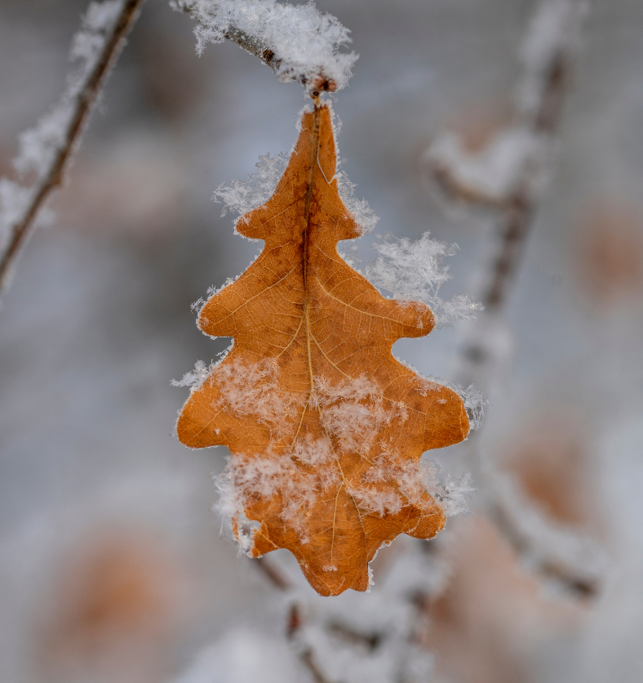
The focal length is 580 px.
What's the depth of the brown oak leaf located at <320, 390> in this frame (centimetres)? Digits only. 10
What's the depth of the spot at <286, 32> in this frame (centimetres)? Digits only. 9
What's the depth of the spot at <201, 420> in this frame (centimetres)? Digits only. 10
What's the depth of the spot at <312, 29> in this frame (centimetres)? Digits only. 9
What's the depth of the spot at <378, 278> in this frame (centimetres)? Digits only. 10
